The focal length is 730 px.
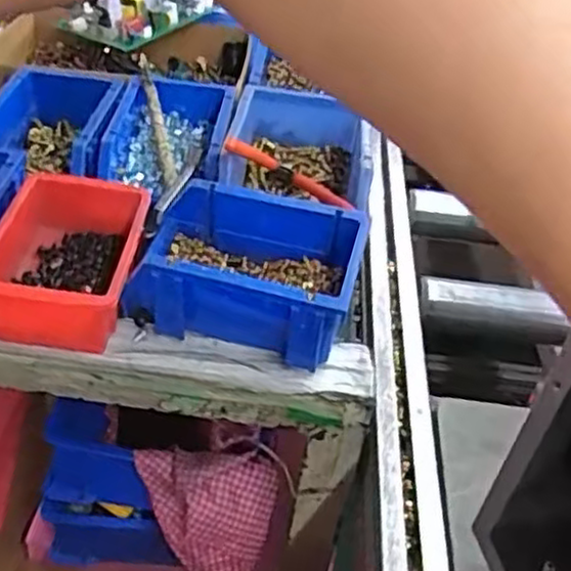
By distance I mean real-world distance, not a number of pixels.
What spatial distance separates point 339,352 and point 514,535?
0.17 m

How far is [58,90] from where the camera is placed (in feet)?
2.24

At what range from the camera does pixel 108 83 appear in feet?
2.21

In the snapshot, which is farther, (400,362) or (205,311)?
(400,362)

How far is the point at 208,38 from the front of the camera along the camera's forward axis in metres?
0.83

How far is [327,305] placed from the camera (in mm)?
461

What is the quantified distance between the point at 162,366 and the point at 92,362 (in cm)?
4.8

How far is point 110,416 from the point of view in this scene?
74.4 centimetres

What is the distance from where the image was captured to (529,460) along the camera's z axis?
0.36 meters

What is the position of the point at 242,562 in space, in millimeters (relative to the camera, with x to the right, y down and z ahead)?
(-40, 249, 655)

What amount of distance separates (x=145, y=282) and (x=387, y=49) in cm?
33.6

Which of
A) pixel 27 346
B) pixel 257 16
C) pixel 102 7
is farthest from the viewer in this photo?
pixel 102 7

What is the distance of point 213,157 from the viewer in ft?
1.99

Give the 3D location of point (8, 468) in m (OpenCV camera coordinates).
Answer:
(-0.321, 0.211, 0.827)

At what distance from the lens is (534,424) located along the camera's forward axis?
355 mm

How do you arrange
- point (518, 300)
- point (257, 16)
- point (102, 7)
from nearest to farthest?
point (257, 16) < point (518, 300) < point (102, 7)

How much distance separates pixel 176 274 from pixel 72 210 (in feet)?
0.53

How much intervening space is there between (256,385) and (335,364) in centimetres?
6.2

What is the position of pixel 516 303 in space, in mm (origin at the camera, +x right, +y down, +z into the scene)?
(206, 16, 661)

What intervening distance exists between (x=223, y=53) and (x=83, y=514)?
0.52 meters

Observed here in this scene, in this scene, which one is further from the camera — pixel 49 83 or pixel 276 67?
pixel 276 67

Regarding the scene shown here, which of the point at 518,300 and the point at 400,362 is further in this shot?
the point at 518,300

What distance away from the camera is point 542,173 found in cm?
17.6
